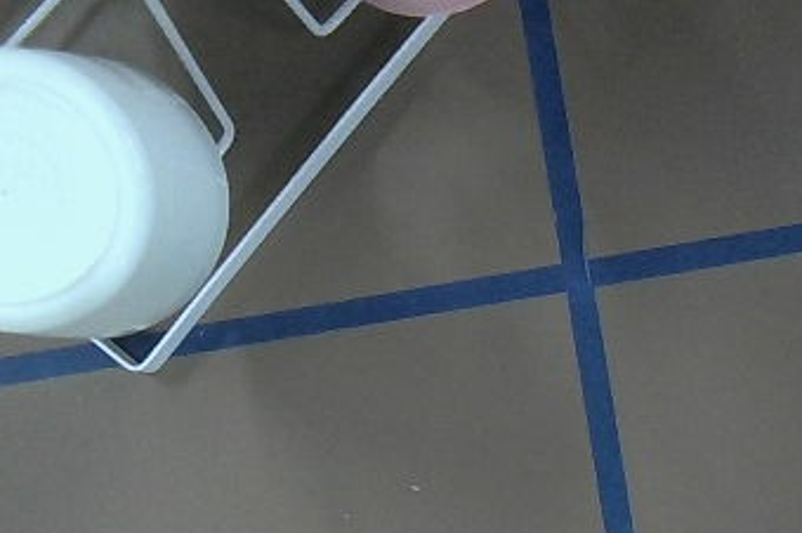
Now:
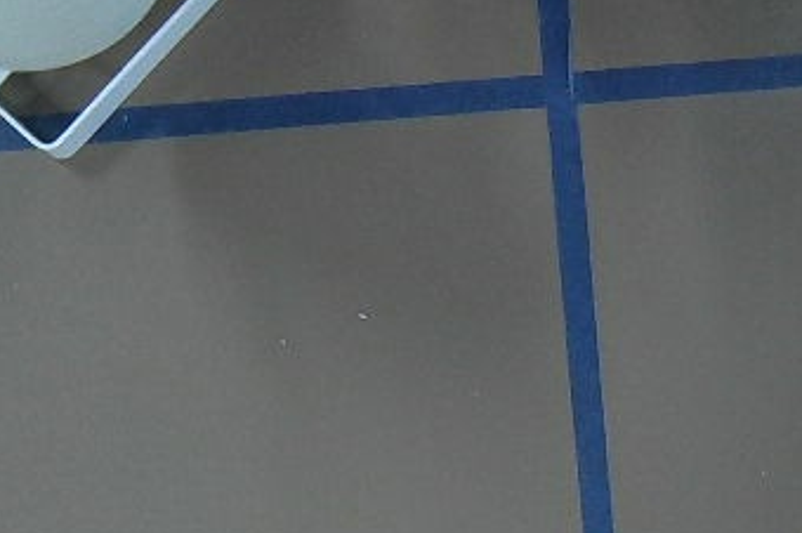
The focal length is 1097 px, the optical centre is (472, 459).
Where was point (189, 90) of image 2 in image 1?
[253, 305]
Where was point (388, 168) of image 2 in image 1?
[429, 357]
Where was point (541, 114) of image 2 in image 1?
[562, 299]
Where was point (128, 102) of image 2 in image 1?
[203, 320]
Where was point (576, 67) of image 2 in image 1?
[591, 254]
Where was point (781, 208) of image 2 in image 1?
[791, 364]
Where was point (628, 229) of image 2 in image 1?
[649, 394]
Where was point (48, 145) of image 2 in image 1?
[138, 365]
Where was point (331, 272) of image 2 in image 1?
[385, 452]
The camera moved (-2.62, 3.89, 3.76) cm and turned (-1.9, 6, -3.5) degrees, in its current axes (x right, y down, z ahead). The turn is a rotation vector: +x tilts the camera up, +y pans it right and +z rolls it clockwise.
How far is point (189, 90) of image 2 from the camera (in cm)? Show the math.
Match in image 1: (253, 305)
Lens distortion: small
With the camera's turn undone = (253, 305) rotated by (1.9, -6, 3.5) degrees = (140, 246)
Parallax in y = 246 − 90 = 156 px
Pixels from centre = 246 − 459 = -213 px
Depth = (focal length × move down − pixels from centre × move ahead) ÷ parallax = (1097 × 3.89 − (-213) × 3.76) ÷ 156 = (4267.33 − (-800.88)) ÷ 156 = 5068.21 ÷ 156 = 32.5 cm
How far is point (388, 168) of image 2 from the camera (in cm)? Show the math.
Match in image 1: (429, 357)
Lens distortion: small
With the camera's turn undone = (429, 357) rotated by (1.9, -6, 3.5) degrees = (320, 313)
Parallax in y = 313 − 168 = 145 px
Pixels from centre = 313 − 459 = -146 px
Depth = (focal length × move down − pixels from centre × move ahead) ÷ parallax = (1097 × 3.89 − (-146) × 3.76) ÷ 145 = (4267.33 − (-548.96)) ÷ 145 = 4816.29 ÷ 145 = 33.2 cm
